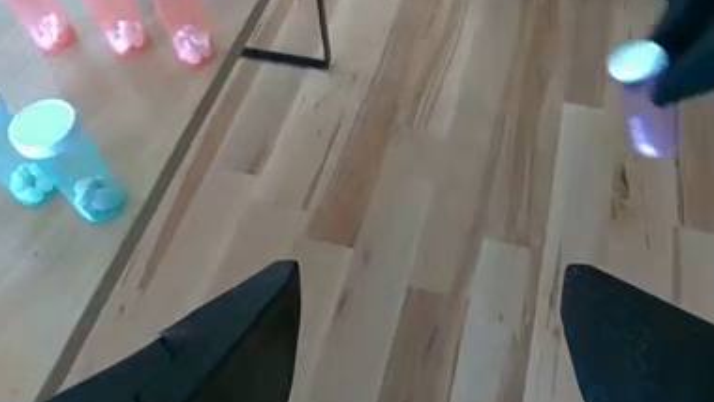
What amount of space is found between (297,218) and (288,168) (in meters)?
0.048

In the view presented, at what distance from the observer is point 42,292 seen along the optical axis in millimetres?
277

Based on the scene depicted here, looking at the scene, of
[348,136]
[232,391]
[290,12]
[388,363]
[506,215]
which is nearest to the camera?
[232,391]

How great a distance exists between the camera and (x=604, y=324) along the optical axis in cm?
8.9

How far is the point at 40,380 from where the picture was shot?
0.255 metres

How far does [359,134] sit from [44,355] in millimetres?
300

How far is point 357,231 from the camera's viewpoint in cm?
45.2

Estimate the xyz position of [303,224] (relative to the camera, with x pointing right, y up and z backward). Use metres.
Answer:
(-0.040, -0.017, -0.459)

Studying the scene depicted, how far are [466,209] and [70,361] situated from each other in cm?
28.5

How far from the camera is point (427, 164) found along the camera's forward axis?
0.479 m

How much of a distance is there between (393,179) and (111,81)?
21.6 cm

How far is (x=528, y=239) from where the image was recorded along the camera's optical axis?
43.6 cm

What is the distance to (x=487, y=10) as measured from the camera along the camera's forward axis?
22.41 inches

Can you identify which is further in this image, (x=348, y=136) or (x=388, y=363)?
(x=348, y=136)

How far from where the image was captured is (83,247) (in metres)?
0.288

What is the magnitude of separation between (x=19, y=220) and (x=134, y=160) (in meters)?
0.059

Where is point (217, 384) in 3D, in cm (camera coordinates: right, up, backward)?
(-1.5, -2.0, -6.7)

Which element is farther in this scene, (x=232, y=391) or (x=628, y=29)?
(x=628, y=29)

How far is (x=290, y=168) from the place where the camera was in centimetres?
48.8

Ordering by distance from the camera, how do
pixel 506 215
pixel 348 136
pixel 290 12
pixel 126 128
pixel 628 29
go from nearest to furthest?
pixel 126 128
pixel 506 215
pixel 348 136
pixel 628 29
pixel 290 12

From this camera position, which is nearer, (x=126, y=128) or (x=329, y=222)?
(x=126, y=128)

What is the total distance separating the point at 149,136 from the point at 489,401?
25.5cm

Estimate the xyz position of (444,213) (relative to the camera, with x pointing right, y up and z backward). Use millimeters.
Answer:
(66, -9, -455)
